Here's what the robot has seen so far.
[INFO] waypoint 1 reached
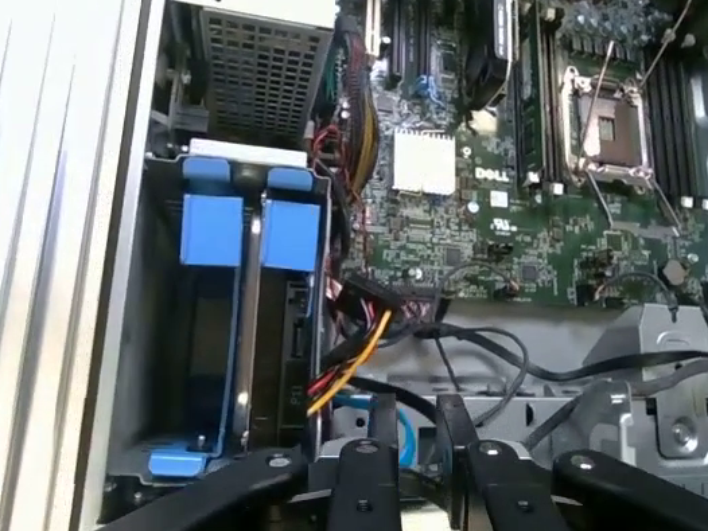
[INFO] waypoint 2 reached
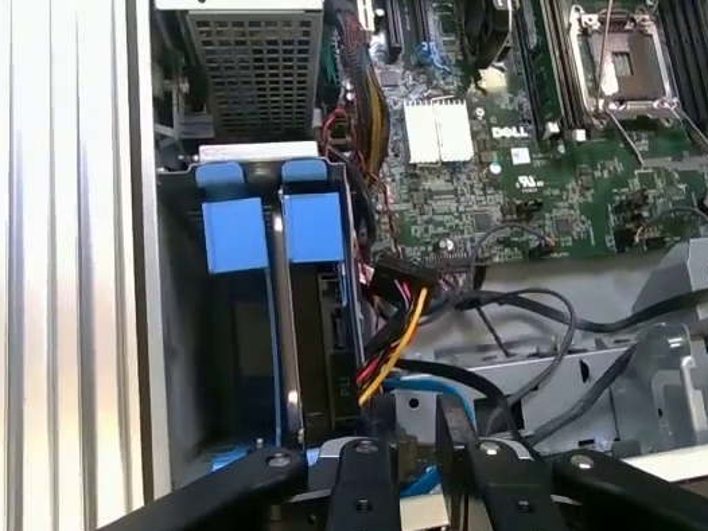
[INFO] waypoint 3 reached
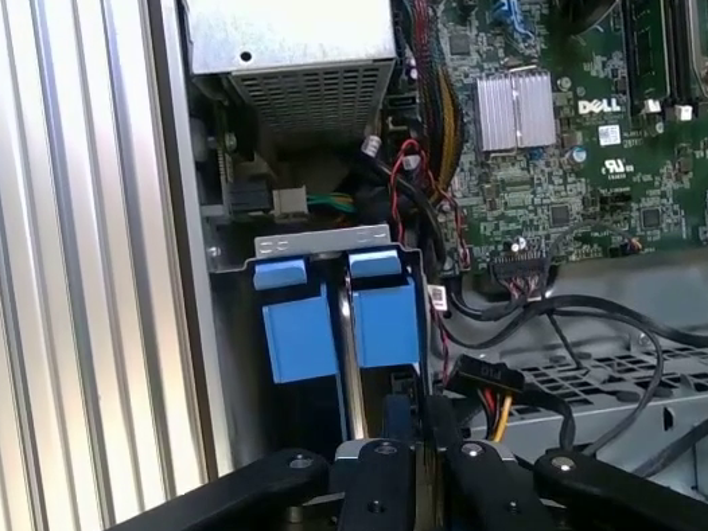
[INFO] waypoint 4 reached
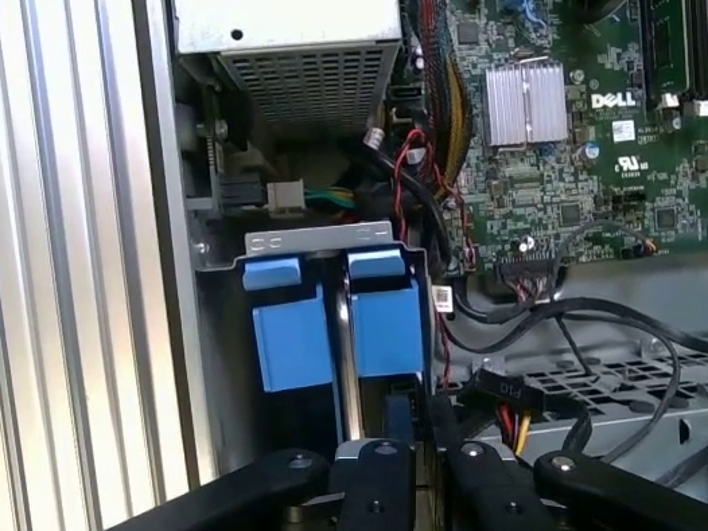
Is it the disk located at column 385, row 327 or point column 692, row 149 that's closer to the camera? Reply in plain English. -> Of the two, the disk located at column 385, row 327 and point column 692, row 149, the one nearest the camera is the disk located at column 385, row 327.
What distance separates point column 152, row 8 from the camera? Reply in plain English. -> In this image, the depth of point column 152, row 8 is roughly 14.6 centimetres.
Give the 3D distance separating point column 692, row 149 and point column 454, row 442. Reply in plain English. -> The actual distance between point column 692, row 149 and point column 454, row 442 is close to 27.7 centimetres.
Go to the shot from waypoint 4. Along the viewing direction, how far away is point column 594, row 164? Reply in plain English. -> The camera depth at point column 594, row 164 is 30.2 centimetres.
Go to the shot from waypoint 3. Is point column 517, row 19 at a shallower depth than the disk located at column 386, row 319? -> no
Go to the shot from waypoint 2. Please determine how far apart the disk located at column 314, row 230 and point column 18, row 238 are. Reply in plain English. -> The estimated distance from point column 18, row 238 to the disk located at column 314, row 230 is 24.5 centimetres.
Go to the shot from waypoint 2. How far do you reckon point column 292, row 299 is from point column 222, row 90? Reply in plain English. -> Going straight from point column 292, row 299 to point column 222, row 90 covers 12.2 centimetres.
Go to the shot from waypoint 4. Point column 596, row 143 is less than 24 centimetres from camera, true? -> no
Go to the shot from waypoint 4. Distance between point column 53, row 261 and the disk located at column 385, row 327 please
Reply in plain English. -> The straight-line distance between point column 53, row 261 and the disk located at column 385, row 327 is 24.5 centimetres.
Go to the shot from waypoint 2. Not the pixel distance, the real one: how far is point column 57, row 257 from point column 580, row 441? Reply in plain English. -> The real-world distance between point column 57, row 257 and point column 580, row 441 is approximately 32.9 centimetres.
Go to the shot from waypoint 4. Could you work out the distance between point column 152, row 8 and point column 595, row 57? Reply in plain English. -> The straight-line distance between point column 152, row 8 and point column 595, row 57 is 25.2 centimetres.
